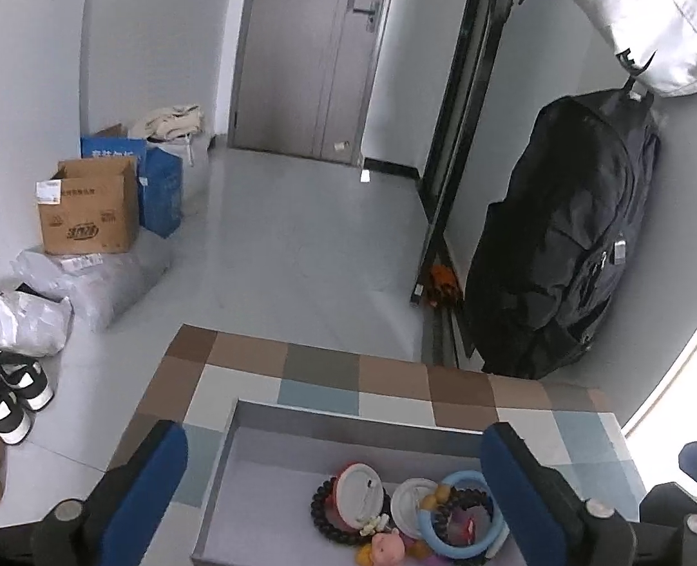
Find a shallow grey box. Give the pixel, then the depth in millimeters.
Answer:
[268,431], 219 millimeters

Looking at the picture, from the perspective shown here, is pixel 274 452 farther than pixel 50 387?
No

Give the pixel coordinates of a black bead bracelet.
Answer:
(323,518)

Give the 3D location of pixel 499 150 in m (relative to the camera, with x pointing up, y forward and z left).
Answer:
(0.404, 1.091, -0.453)

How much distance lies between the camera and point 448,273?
1.269 metres

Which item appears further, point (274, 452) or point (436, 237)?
point (436, 237)

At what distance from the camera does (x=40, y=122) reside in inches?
30.33

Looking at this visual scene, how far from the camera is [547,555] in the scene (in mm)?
61

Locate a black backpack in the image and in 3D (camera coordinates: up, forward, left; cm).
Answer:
[565, 232], at (7.0, 45.0, -27.5)

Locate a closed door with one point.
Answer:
(320, 19)

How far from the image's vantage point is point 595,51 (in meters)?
0.585

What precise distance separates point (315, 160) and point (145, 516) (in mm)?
2532

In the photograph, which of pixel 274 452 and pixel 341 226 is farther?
pixel 341 226

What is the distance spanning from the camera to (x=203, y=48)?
1.779 meters

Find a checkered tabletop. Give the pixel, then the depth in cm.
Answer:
[397,380], 33.6 cm

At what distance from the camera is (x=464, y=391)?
338mm

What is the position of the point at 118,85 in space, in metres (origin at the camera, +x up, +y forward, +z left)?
(0.749, 1.148, 0.823)

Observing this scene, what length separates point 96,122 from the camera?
3.580 feet

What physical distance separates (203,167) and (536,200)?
132.8cm

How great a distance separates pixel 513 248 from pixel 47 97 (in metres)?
1.174

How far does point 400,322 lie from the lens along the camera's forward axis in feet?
3.740

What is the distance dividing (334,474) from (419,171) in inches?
94.98

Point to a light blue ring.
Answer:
(462, 518)
